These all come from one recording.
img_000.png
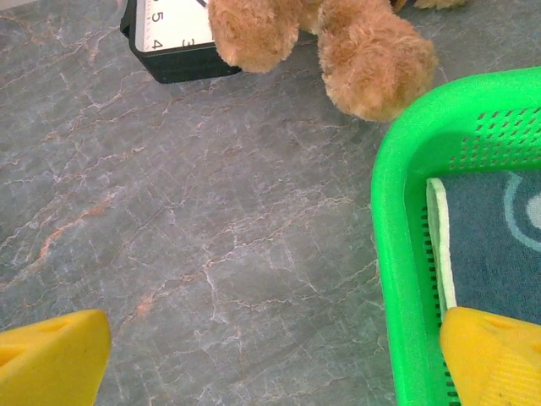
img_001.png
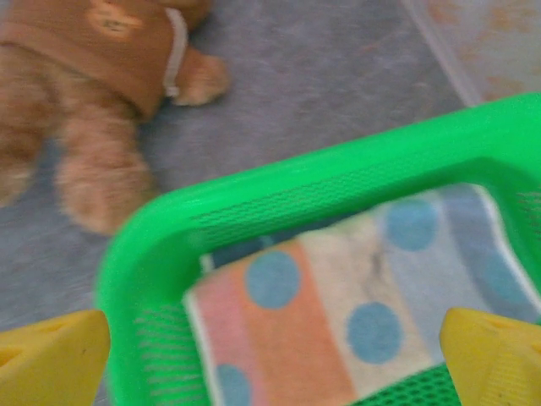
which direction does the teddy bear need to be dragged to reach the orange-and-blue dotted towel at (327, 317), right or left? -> right
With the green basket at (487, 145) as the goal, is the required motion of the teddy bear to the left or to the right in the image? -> right
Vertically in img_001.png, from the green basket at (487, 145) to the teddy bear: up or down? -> up
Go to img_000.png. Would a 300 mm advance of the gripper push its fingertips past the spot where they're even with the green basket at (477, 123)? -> yes
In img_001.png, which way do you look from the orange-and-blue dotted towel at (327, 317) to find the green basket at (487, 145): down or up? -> up
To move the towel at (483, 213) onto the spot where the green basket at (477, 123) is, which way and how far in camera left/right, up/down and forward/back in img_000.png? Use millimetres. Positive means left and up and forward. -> 25, 54, -34
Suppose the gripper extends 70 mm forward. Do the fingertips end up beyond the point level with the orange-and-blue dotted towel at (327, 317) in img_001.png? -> no
